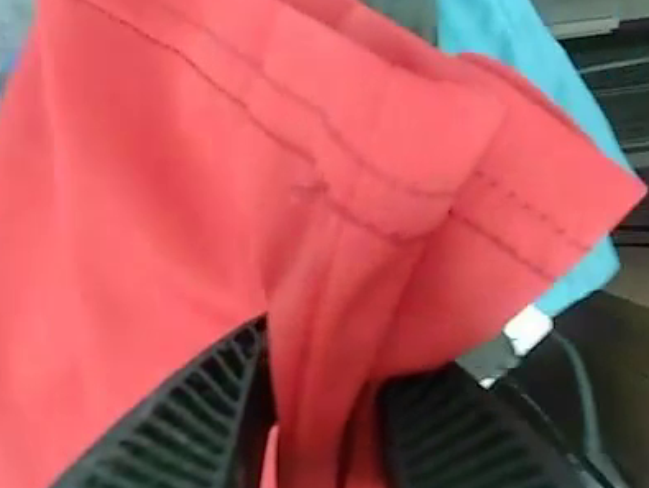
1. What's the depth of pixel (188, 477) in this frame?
Looks like 9.2 cm.
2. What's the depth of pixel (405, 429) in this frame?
Looks like 10.0 cm.
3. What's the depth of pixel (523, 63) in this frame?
Looks like 23.4 cm.
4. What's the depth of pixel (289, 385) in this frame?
Looks like 11.8 cm.
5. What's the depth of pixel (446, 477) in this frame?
Looks like 9.1 cm.
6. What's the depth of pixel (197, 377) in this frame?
Looks like 11.0 cm.
